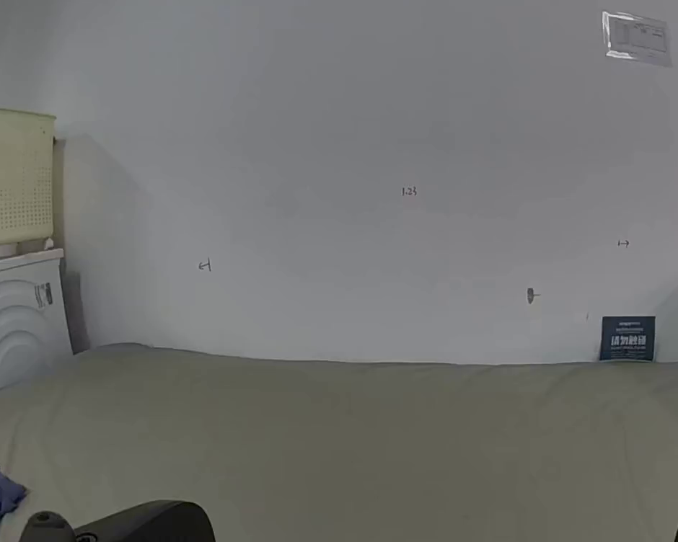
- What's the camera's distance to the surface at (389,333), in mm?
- around 1137mm
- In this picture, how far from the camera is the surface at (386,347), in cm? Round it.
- around 114cm
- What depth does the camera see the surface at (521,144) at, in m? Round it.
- around 0.99m
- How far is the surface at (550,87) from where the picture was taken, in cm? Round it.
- around 95cm
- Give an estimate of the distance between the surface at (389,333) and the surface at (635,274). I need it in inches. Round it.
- around 29in
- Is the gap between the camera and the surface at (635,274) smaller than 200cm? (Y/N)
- Y
